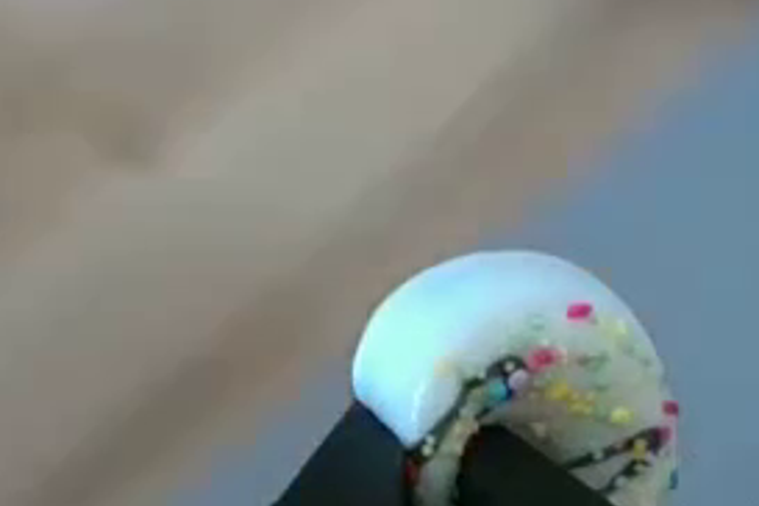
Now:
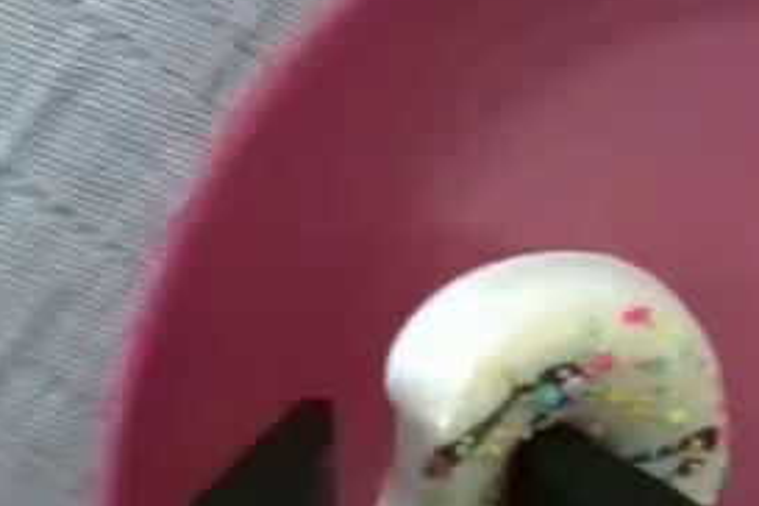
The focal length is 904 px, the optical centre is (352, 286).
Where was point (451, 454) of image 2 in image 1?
moved
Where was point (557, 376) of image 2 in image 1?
moved
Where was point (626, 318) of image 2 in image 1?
moved
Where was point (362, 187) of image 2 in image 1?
out of view
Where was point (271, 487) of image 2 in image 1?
on the gripper
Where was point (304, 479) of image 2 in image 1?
on the gripper
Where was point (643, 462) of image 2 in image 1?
on the gripper
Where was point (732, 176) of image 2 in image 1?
out of view
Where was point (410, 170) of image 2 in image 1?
out of view
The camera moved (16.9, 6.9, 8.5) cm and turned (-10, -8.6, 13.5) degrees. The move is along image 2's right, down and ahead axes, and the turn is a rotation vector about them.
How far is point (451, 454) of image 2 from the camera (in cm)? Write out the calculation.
Match in image 1: it moved, so can't triangulate
Depth by eye ~ 9.4 cm
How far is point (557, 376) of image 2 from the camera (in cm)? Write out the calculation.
Match in image 1: it moved, so can't triangulate
Depth by eye ~ 9.5 cm
